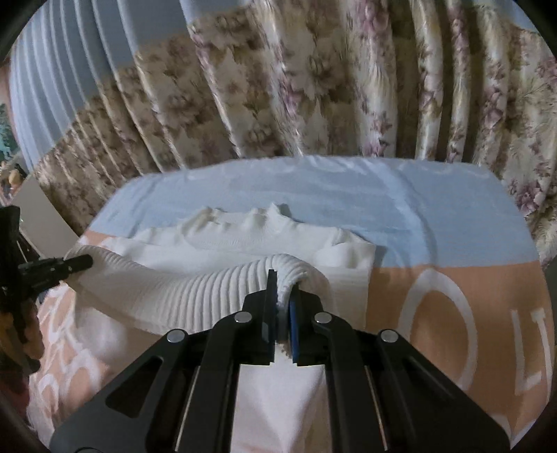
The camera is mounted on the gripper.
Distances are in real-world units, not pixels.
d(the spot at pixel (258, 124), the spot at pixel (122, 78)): 0.570 meters
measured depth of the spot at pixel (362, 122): 0.504 meters
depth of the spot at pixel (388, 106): 0.405 meters
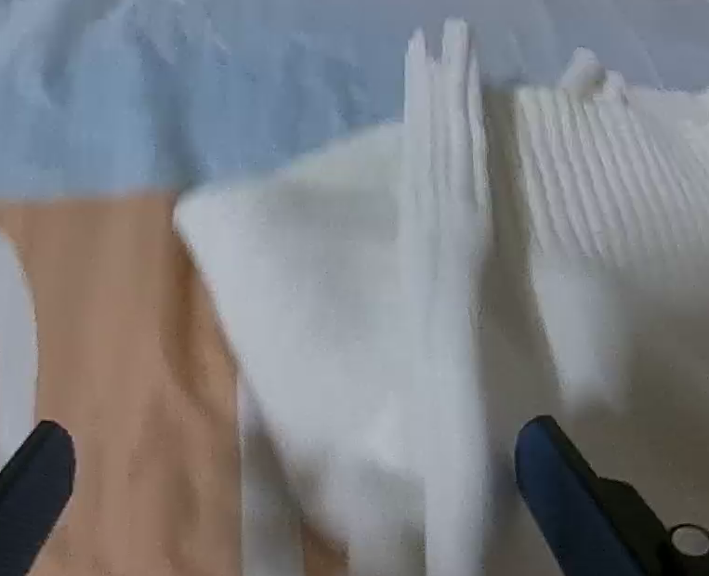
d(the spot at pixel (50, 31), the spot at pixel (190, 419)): 0.214 meters
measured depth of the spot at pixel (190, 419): 0.159 meters
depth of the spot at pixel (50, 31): 0.238 meters
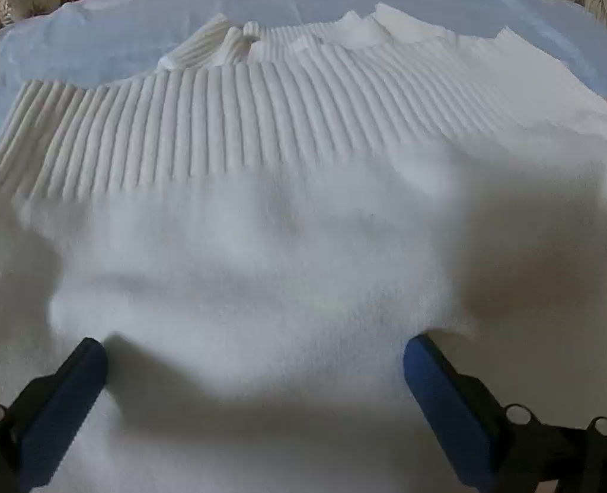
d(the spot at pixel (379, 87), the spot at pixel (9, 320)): 0.198 meters
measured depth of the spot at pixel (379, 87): 0.174 meters
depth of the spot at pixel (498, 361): 0.115 meters
